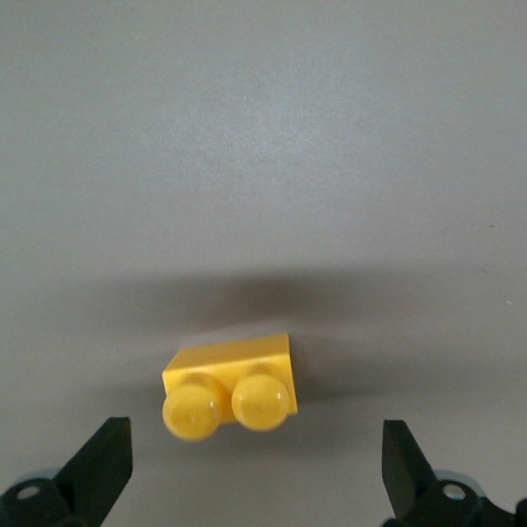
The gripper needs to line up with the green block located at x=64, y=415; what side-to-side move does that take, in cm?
I can't spot any green block.
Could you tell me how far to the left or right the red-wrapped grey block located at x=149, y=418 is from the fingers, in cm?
I can't spot any red-wrapped grey block.
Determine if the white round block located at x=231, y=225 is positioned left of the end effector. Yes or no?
I can't spot any white round block.
